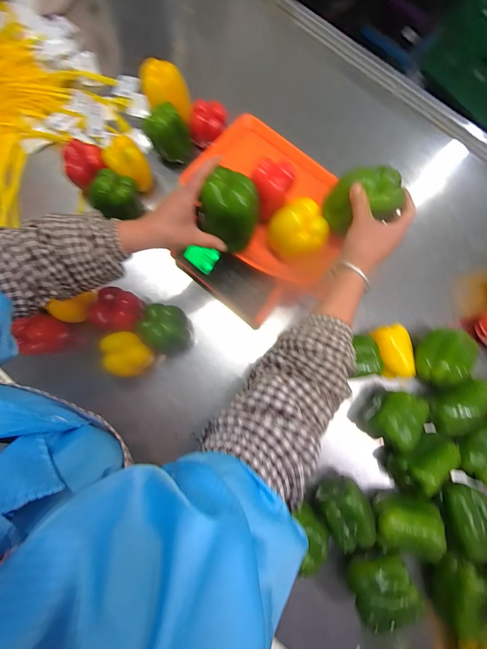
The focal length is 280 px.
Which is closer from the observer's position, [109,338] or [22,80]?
[109,338]

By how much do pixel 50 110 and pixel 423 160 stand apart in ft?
2.751

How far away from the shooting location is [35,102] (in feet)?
1.925

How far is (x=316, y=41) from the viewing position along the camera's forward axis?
2.305 feet

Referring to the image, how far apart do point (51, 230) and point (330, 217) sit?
1.234ft

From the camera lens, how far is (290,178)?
1.319 feet

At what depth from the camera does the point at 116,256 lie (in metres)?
0.374

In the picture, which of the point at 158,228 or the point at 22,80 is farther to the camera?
the point at 22,80

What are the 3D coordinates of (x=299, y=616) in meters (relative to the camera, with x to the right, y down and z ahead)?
(0.108, 0.565, 0.543)

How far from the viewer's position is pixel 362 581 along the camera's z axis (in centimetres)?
43.2

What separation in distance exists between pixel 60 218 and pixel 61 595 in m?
0.370

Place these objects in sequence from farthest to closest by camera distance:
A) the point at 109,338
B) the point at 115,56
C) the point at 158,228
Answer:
the point at 115,56, the point at 109,338, the point at 158,228

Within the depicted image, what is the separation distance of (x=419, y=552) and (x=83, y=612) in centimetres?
52.8

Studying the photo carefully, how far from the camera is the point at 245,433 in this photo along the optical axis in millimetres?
253

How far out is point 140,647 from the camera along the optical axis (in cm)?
12.4

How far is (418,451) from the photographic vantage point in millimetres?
487

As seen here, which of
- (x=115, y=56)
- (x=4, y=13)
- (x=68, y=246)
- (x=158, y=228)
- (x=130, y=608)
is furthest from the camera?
(x=115, y=56)

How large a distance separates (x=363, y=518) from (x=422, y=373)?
0.259 m

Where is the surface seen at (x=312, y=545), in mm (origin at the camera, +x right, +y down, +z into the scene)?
(104, 336, 425)

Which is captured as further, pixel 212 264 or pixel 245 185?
pixel 212 264

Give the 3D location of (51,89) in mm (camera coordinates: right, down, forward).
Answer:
(-410, -500, 597)

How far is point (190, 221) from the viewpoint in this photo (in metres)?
0.384

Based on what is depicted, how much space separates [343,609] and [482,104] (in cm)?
220.9
